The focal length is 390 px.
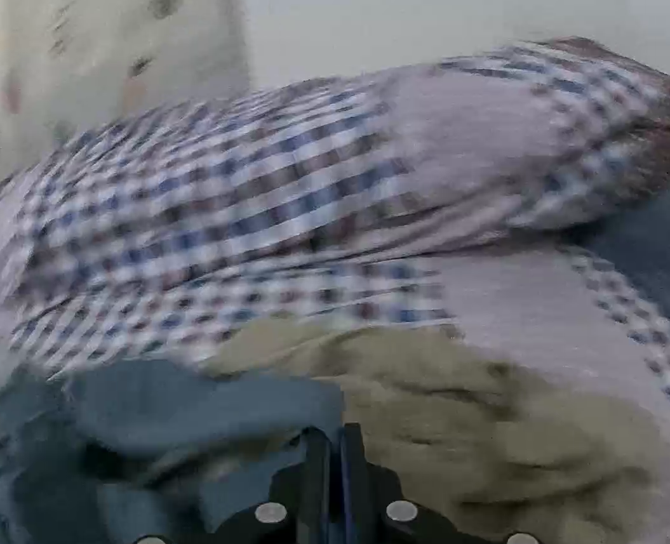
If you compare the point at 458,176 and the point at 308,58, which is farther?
the point at 308,58

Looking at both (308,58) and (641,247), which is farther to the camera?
(308,58)

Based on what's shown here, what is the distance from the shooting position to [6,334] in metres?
0.503

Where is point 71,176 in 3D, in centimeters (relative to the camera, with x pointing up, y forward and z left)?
(19.4, 58.4, 47.5)

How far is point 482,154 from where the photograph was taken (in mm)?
498

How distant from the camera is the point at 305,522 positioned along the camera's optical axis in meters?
0.069

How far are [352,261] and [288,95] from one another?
357 mm

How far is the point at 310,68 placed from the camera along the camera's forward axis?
881 mm

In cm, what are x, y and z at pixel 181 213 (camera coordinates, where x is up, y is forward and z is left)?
(9.1, 54.1, 22.2)

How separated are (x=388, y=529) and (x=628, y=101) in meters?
0.687

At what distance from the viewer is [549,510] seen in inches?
7.31

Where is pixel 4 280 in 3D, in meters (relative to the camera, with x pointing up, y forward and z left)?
(0.014, 0.519, 0.593)

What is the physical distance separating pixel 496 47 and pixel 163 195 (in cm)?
86.4

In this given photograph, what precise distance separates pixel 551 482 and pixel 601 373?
21.1 cm

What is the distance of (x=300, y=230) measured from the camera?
537 mm

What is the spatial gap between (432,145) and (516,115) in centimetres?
14.1

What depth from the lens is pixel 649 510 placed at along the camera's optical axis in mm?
170

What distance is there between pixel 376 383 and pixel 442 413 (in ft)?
0.204

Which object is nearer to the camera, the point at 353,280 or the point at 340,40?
the point at 353,280

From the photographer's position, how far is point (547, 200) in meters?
0.520

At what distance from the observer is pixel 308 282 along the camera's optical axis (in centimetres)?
52.5
